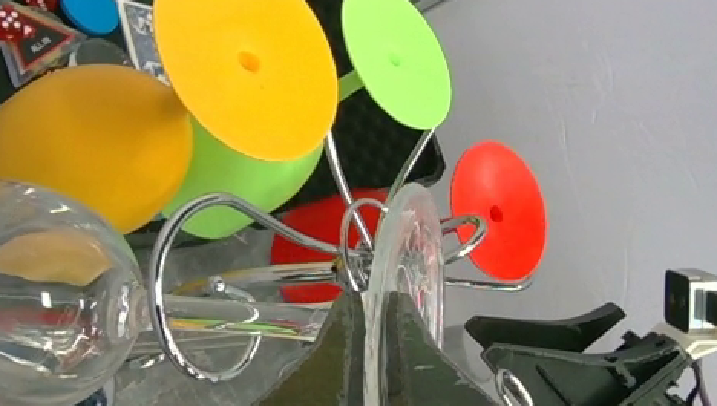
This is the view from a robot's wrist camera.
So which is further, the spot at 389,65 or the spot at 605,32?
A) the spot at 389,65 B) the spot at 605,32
B
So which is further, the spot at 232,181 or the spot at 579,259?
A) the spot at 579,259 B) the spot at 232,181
A
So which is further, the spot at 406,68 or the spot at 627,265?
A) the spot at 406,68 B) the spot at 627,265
B
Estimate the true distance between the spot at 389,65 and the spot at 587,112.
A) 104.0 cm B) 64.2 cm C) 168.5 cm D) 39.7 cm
B
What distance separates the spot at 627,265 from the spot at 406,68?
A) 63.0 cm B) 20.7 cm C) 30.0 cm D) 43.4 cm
A
